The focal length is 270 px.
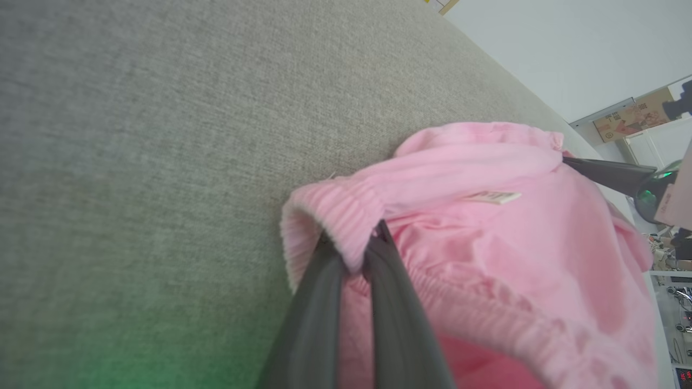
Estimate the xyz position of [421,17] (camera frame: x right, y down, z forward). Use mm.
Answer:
(61, -131, 204)

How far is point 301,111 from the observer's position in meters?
0.109

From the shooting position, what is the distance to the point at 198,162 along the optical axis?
83 millimetres

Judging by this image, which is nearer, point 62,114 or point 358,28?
point 62,114

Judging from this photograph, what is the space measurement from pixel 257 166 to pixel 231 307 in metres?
0.046

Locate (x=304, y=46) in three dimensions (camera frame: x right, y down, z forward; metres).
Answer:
(-0.018, -0.064, 0.121)

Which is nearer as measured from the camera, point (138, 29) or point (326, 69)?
point (138, 29)

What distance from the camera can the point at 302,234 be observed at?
8.9 centimetres

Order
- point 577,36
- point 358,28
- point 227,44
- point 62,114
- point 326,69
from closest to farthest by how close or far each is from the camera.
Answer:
1. point 62,114
2. point 227,44
3. point 326,69
4. point 358,28
5. point 577,36

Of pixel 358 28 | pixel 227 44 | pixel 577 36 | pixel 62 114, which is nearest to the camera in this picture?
pixel 62 114

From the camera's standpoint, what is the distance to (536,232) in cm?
17.7

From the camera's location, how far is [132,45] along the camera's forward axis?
8.1 centimetres

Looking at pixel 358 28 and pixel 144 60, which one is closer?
pixel 144 60

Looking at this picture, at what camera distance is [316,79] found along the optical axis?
11.8 centimetres

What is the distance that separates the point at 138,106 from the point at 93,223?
3.6cm

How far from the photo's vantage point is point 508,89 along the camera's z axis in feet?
0.876

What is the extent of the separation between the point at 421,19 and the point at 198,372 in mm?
244

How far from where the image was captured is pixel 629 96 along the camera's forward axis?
3.686 ft

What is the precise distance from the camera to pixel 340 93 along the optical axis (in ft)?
0.407

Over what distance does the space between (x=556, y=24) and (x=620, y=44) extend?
11.29 inches

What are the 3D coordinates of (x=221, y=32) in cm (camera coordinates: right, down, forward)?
(-4.7, -5.9, 10.0)

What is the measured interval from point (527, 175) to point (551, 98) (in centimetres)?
136.3
